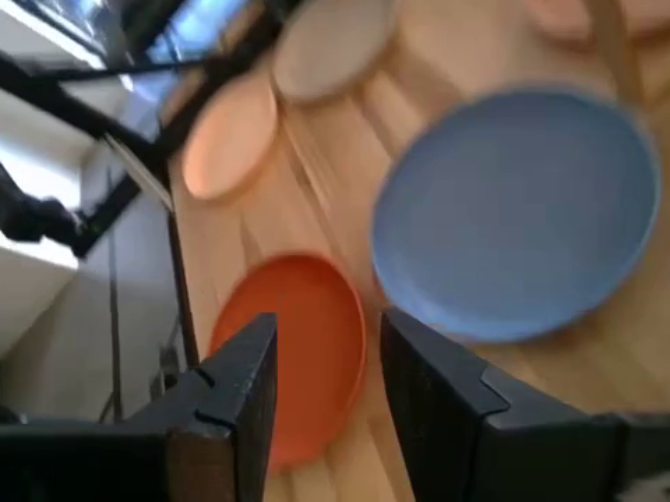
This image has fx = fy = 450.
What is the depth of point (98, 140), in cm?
71.0
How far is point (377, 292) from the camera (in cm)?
40.4
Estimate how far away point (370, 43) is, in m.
0.52
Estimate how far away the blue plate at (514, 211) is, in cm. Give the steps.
Real size ~ 19.4 cm
Edges: (373, 215), (656, 215)
Size in pixels = 656 - 373 = 283 px
Depth = focal length * real size / size in pixels = 450 * 19.4 / 283 = 30.8 cm
